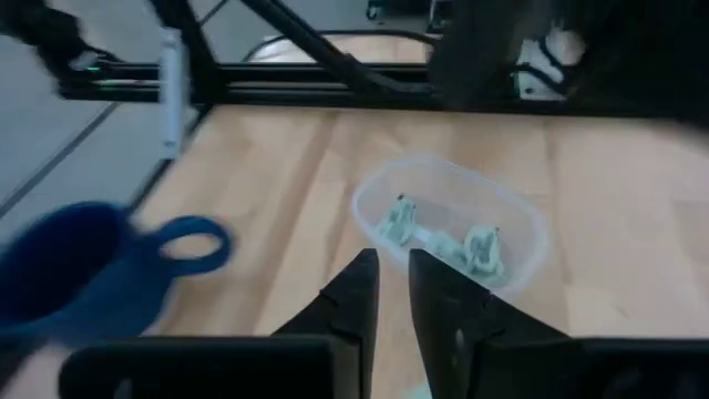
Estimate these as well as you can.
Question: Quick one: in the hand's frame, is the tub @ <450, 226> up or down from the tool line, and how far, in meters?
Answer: 0.077 meters down

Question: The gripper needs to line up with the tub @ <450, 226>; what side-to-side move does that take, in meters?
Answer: 0.072 meters to the right

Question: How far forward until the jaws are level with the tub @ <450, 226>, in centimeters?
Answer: 19.4 centimeters

